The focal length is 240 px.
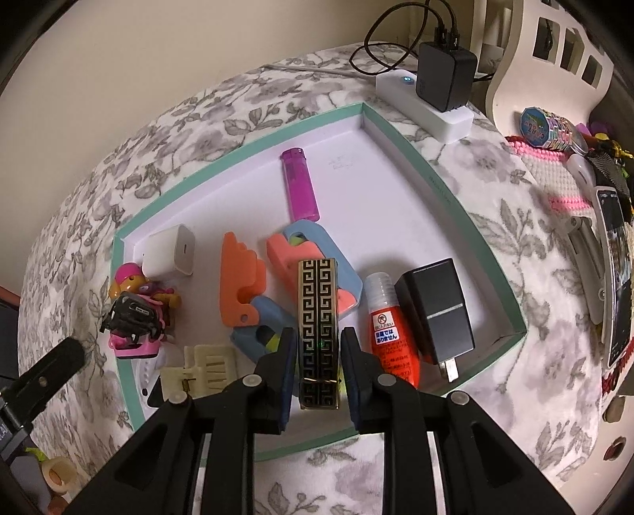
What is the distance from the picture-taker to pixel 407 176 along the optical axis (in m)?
0.181

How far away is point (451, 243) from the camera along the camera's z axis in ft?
0.516

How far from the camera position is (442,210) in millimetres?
158

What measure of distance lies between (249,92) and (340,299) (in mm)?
335

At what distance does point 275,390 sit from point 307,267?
70 millimetres

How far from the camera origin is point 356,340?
4.13 inches

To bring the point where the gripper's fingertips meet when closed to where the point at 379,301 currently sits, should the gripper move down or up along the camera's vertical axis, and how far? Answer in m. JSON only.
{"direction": "up", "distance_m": 0.019}

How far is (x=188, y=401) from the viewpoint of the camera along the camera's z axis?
6.4 centimetres

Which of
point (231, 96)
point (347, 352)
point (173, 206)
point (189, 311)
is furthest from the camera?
point (231, 96)

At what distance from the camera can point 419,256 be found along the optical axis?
0.526 ft

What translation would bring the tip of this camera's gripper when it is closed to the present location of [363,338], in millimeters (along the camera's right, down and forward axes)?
(29, 6, 20)

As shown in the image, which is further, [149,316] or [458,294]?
[149,316]

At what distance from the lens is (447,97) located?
0.150 m

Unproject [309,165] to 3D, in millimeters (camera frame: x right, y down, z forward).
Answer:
(-6, -95, 203)

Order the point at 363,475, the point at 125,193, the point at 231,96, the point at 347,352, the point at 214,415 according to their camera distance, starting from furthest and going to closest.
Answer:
1. the point at 231,96
2. the point at 125,193
3. the point at 363,475
4. the point at 347,352
5. the point at 214,415

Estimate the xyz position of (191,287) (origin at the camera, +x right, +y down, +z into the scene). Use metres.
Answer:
(-0.105, 0.013, 0.186)

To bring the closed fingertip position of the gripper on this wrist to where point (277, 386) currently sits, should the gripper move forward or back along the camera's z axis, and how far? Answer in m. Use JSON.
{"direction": "back", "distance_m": 0.052}

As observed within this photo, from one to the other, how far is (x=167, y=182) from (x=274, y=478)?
31.3 centimetres

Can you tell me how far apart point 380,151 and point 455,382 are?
19.2cm

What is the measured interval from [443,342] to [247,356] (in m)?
0.116

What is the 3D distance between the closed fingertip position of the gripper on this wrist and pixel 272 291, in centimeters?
5.7

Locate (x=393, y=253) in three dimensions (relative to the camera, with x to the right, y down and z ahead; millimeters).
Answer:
(55, -13, 164)

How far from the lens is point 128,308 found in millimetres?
125

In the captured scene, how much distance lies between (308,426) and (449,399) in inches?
4.23

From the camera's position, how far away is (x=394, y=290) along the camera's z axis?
0.461ft

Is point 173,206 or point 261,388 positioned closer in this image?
point 261,388

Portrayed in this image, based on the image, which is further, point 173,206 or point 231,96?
point 231,96
